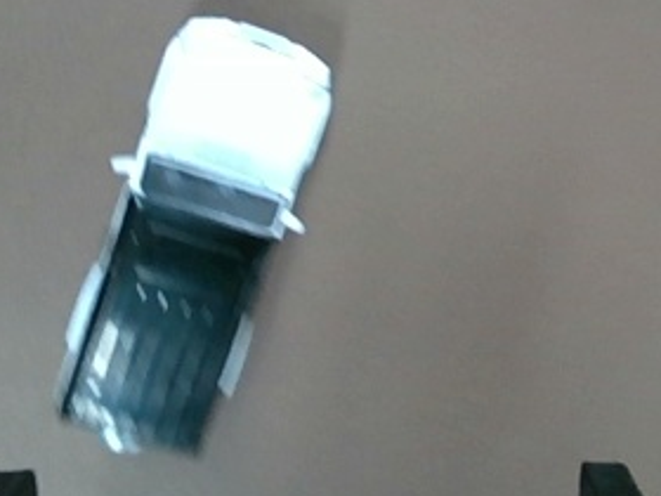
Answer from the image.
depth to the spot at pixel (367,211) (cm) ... 31
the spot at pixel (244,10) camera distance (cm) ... 29
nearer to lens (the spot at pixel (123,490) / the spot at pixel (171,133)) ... spot at pixel (171,133)
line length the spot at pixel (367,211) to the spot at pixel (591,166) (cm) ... 8
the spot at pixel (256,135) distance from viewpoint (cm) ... 28
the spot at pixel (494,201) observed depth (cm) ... 31
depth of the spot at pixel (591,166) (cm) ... 31
